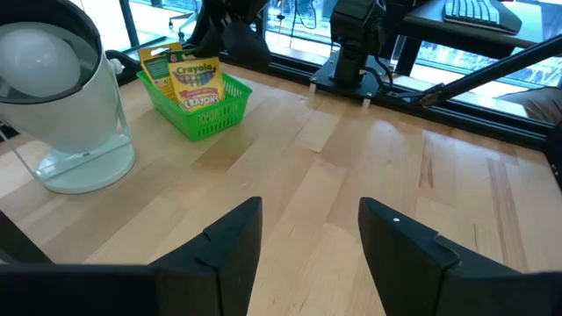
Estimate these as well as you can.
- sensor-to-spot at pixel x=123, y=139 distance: 38 centimetres
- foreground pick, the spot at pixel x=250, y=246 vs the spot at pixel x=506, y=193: the spot at pixel x=250, y=246
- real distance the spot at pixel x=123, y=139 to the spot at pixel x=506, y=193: 52 centimetres
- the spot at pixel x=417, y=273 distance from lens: 7 centimetres
